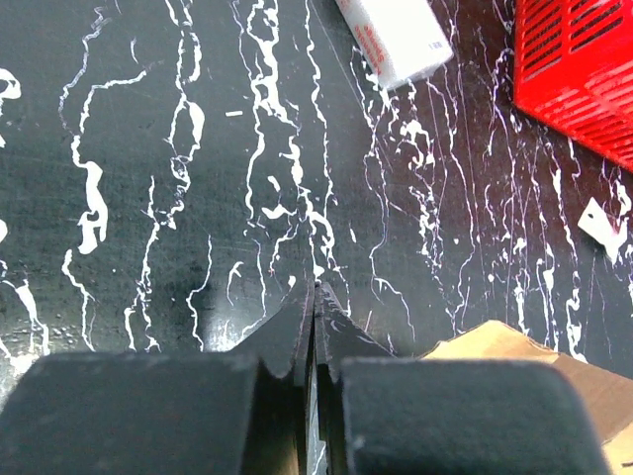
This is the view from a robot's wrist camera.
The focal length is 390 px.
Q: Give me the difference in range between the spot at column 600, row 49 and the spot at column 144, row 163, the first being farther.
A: ~7.3 cm.
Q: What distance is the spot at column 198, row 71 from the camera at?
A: ~25.6 cm.
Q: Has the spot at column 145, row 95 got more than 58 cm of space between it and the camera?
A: No.
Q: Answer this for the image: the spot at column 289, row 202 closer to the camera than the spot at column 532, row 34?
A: Yes.
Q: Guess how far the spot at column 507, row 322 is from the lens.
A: ~33.9 cm.
